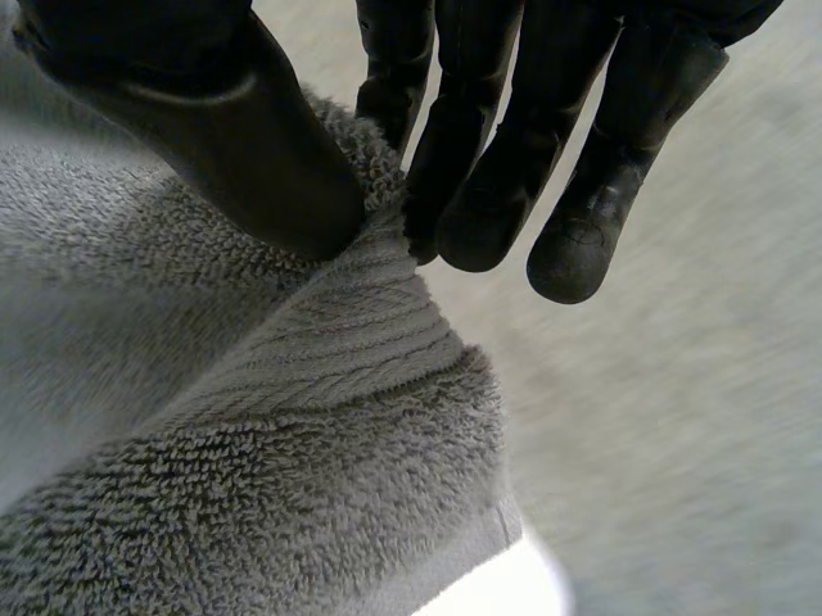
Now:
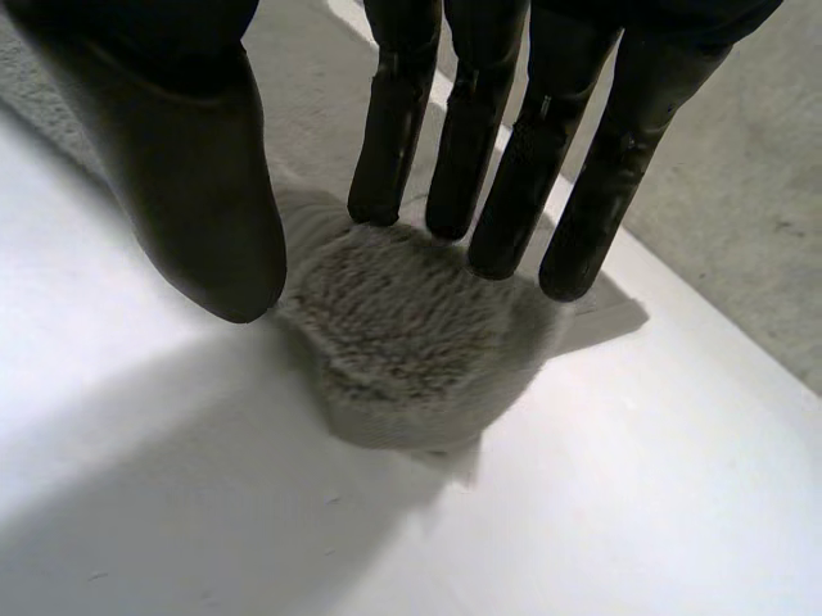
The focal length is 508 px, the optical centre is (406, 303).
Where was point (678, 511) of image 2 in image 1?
out of view
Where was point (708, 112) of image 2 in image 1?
[481, 316]
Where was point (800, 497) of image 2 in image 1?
out of view
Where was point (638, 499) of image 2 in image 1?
out of view
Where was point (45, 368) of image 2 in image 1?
out of view
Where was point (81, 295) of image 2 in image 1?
out of view
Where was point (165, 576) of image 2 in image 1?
out of view
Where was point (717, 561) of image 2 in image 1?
out of view
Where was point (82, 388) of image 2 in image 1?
out of view
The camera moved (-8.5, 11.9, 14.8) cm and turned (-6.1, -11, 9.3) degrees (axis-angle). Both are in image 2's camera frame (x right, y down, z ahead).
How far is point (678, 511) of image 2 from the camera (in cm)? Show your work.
Match in image 1: out of view, so can't triangulate
Depth by eye ≈ 36.9 cm
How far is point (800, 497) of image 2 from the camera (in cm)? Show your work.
Match in image 1: out of view, so can't triangulate
Depth by eye ≈ 43.1 cm
